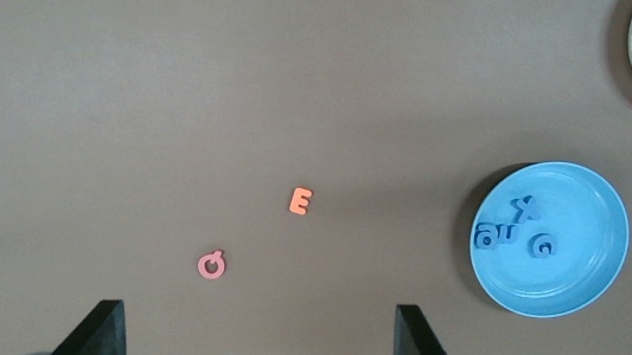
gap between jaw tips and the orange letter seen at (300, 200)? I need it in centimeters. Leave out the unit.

40.4

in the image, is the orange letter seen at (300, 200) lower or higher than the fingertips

higher

